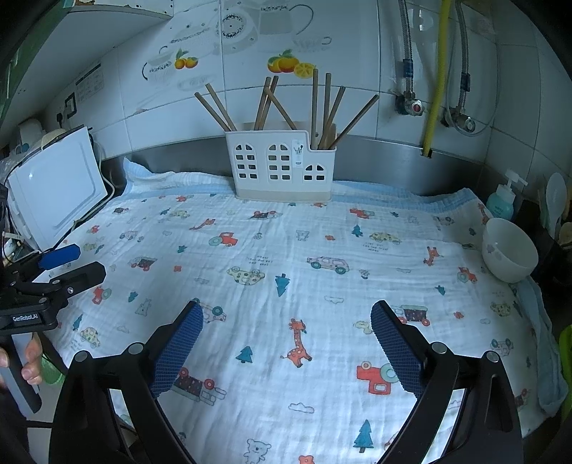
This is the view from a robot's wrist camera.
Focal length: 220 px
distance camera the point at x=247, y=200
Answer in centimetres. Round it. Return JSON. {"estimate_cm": 43}
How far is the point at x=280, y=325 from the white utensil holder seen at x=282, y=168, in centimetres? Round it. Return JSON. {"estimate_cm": 27}
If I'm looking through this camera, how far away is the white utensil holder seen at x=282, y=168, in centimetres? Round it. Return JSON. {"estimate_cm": 37}
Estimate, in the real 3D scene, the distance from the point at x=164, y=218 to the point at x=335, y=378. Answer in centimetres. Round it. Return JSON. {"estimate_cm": 40}
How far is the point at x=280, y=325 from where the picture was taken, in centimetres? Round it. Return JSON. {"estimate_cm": 22}
